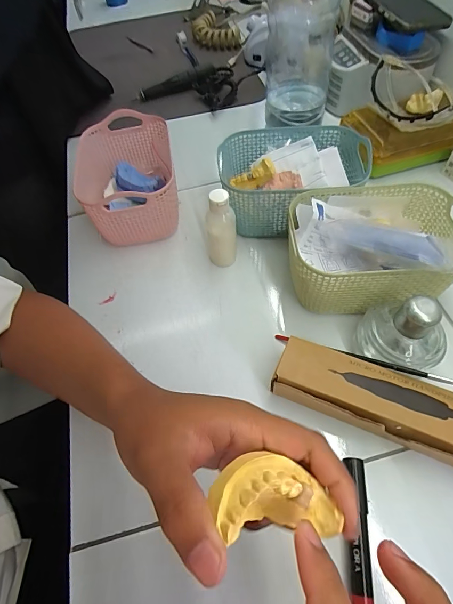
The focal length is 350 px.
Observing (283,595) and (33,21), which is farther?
(33,21)

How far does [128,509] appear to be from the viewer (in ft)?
1.052

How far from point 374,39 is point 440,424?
21.09 inches

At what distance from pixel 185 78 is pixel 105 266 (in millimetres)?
439

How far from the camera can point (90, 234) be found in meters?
0.482

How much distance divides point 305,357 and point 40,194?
0.598 metres

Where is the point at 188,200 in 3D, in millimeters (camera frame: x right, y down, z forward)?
(-56, -150, 514)

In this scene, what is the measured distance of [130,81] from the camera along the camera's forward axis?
818mm

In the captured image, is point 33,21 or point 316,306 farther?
point 33,21

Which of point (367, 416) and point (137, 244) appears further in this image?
point (137, 244)

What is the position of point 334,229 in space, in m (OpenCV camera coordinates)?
(0.117, -0.079, 0.380)

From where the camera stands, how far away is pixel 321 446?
0.182 m

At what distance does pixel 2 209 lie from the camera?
66.7 centimetres

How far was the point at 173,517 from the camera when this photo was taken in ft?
0.487

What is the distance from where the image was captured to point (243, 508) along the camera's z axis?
14.8 centimetres

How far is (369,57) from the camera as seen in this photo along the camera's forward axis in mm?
517

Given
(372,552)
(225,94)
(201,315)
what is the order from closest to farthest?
1. (372,552)
2. (201,315)
3. (225,94)

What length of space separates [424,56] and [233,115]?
0.986 ft

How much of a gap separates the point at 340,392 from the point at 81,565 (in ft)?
0.838

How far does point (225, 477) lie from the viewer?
16.4cm

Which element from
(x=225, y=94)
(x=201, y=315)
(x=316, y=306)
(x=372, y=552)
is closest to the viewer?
(x=372, y=552)

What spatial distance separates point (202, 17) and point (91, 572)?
1040mm

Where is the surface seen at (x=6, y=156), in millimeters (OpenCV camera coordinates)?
(-375, -247, 590)
